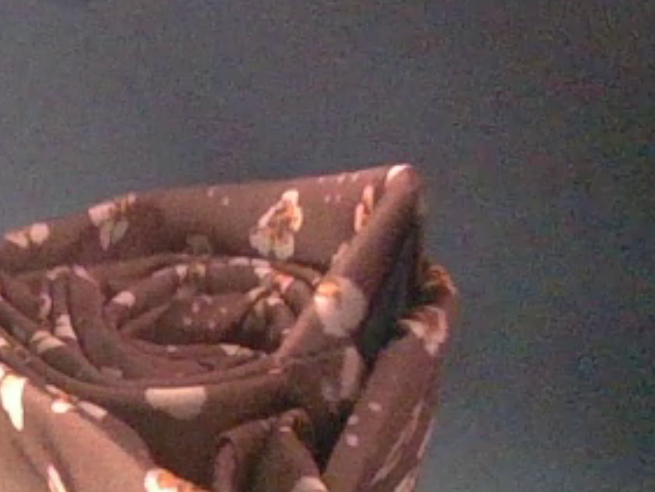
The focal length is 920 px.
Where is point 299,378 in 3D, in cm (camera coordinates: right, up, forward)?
(-0.3, -1.3, 9.0)

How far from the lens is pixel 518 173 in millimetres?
230

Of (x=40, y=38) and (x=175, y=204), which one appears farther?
(x=40, y=38)

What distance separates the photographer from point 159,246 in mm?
126

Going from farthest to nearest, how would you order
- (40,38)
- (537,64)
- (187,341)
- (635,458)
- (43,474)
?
(40,38)
(537,64)
(635,458)
(187,341)
(43,474)

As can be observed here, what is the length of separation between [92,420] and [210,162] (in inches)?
7.80

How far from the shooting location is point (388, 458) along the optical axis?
9.5 centimetres

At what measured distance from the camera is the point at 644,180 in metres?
0.216

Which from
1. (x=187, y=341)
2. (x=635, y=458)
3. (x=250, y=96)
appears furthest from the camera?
(x=250, y=96)

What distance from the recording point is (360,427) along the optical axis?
8.9cm

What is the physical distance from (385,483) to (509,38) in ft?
0.547

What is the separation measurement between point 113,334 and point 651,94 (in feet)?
0.516

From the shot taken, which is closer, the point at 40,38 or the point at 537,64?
the point at 537,64

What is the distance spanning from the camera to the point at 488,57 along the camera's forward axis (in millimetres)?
242

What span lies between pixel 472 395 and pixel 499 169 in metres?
0.055

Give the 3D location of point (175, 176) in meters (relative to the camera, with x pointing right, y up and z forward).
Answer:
(-0.047, 0.021, 0.279)

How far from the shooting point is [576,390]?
208mm

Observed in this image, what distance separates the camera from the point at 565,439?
0.677ft

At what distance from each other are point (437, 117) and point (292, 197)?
0.128 meters

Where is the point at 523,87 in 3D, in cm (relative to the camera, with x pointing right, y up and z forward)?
(4.6, 3.8, 23.5)

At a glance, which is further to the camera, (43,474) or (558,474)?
(558,474)

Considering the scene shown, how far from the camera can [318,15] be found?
0.271 m

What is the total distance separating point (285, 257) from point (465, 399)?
0.108 metres
